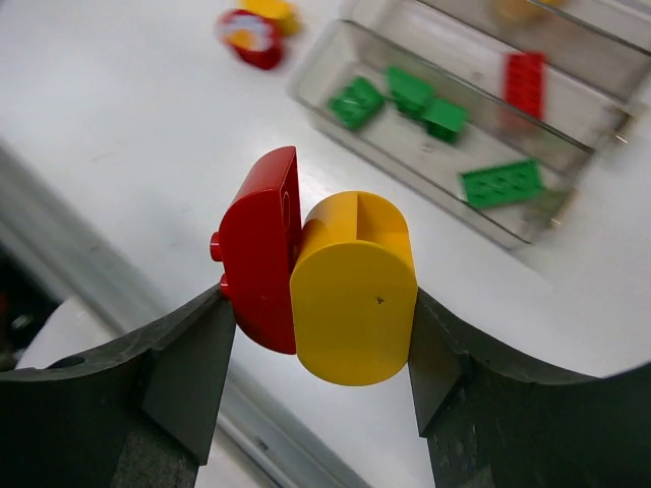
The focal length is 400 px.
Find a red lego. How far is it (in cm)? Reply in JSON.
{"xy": [256, 239], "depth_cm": 11.4}
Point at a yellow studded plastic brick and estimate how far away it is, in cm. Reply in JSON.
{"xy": [353, 287], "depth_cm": 11.8}
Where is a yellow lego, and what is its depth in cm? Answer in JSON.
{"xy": [286, 22], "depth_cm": 38.2}
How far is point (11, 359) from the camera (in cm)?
42.2
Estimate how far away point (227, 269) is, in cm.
12.1
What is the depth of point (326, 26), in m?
0.40
